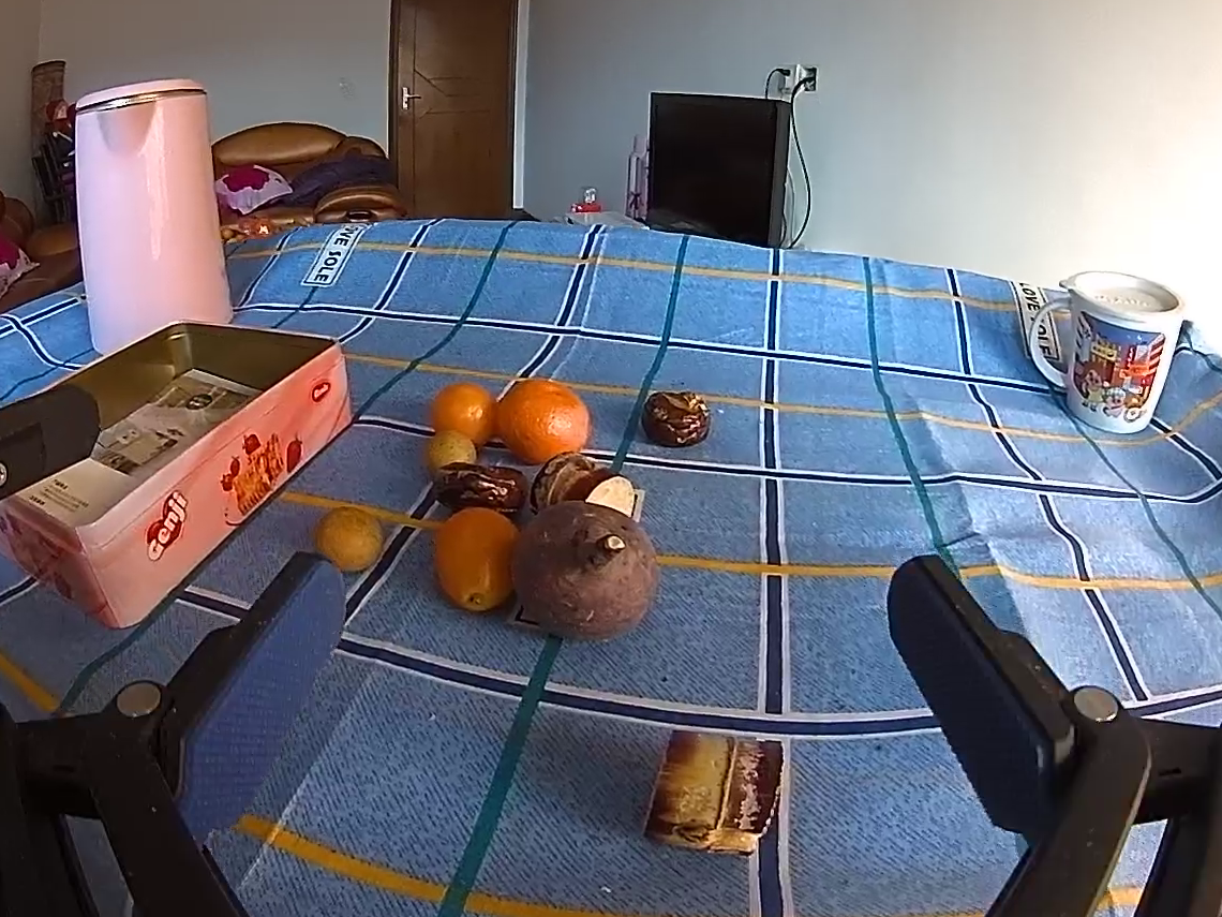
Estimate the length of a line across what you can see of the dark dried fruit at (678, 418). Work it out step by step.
Physical span ~ 3.6 cm
Opposite edges: (642, 418), (710, 418)
Apparent span = 710 - 642 = 68 px
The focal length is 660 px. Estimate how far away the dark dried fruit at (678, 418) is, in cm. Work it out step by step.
Depth = focal length * physical span / apparent span = 660 * 3.6 / 68 = 34.9 cm
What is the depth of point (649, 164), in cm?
236.1
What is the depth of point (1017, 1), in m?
1.032
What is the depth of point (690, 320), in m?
0.493
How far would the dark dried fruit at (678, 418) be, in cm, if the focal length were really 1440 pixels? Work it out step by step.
Depth = focal length * physical span / apparent span = 1440 * 3.6 / 68 = 76.2 cm
